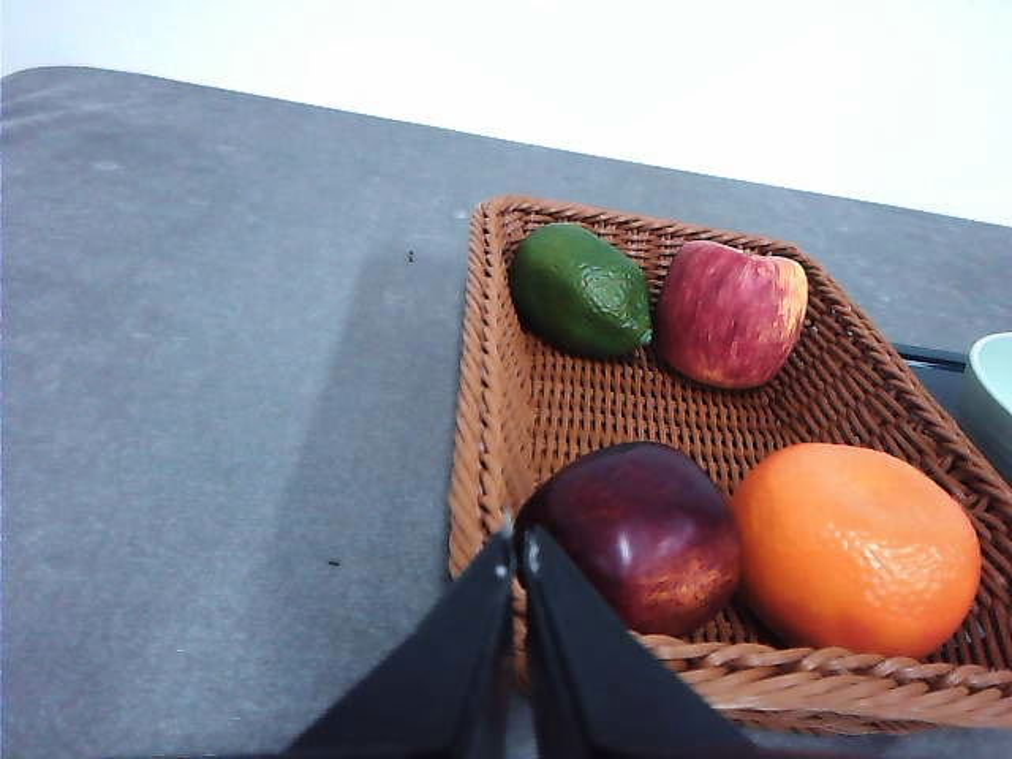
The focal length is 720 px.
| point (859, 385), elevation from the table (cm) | 4.9 |
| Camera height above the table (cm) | 20.9 |
